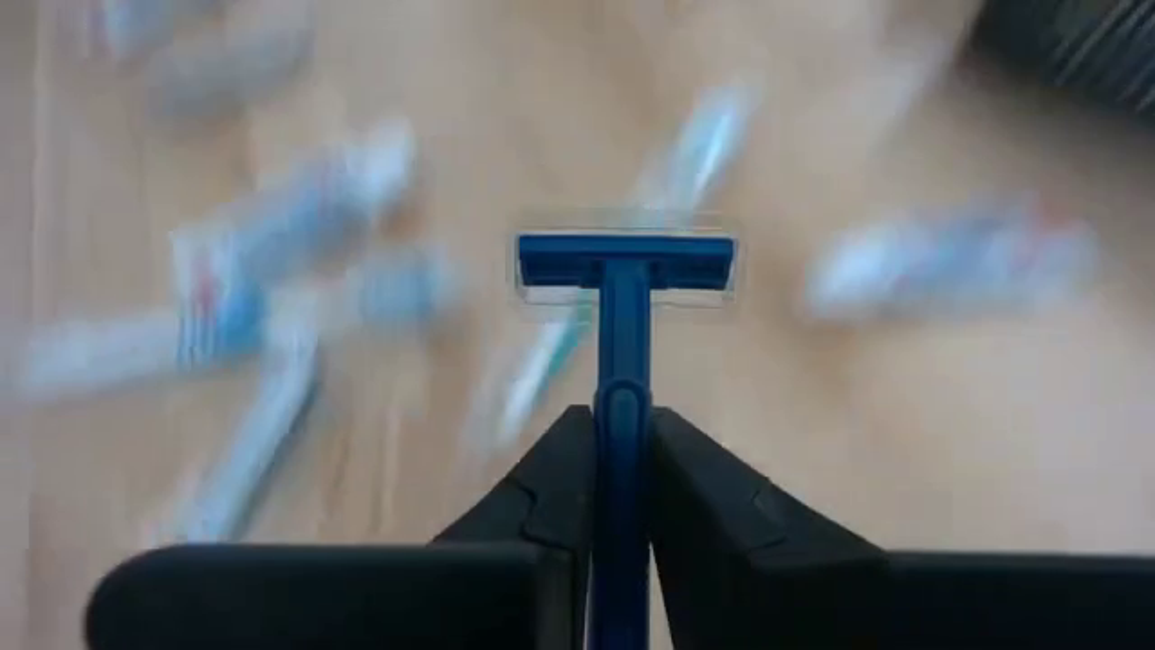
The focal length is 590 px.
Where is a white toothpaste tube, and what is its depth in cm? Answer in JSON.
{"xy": [997, 253], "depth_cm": 22.7}
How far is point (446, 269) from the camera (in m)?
0.231
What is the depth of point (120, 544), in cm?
18.8
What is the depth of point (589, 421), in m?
0.097
